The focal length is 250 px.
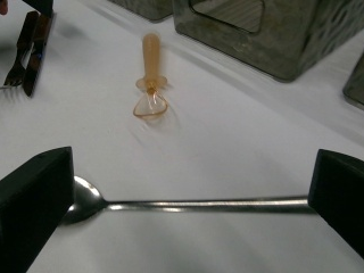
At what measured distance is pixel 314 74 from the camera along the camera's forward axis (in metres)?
0.213

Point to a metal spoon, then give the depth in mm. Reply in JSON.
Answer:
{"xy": [198, 204], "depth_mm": 149}

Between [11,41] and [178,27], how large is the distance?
0.228 metres

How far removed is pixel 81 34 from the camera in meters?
0.307

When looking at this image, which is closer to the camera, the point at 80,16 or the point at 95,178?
the point at 95,178

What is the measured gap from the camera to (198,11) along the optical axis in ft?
0.779

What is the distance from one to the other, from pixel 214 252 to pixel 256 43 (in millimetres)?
163

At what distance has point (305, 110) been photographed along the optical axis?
188 mm

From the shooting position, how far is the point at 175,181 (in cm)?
16.0

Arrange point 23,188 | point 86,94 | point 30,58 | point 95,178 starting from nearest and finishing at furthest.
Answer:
point 23,188 < point 95,178 < point 86,94 < point 30,58

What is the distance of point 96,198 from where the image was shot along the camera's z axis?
15.4cm

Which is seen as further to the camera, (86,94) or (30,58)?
(30,58)

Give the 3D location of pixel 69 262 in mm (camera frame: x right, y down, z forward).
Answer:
(-62, 70, 133)

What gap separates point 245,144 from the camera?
0.174 meters

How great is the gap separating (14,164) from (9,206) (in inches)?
6.08

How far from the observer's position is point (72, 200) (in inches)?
3.21

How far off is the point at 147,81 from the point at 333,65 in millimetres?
160

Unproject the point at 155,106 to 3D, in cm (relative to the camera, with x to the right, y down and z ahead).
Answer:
(-2.3, -2.5, 20.7)
